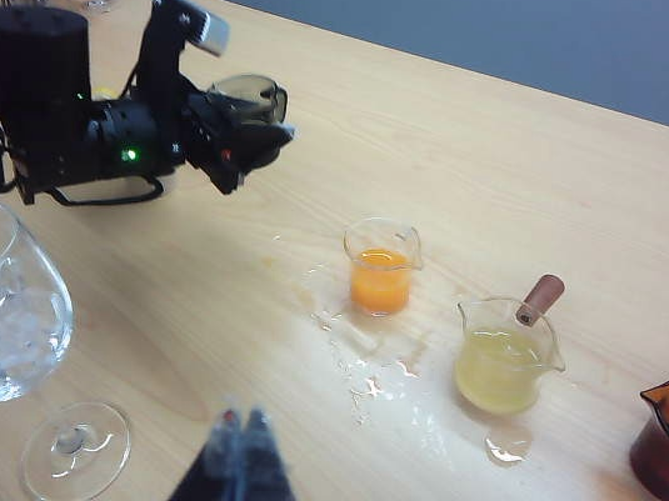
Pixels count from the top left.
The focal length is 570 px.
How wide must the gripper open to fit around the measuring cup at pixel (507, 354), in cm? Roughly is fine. Roughly 8 cm
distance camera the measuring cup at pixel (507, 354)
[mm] Roughly 417 mm
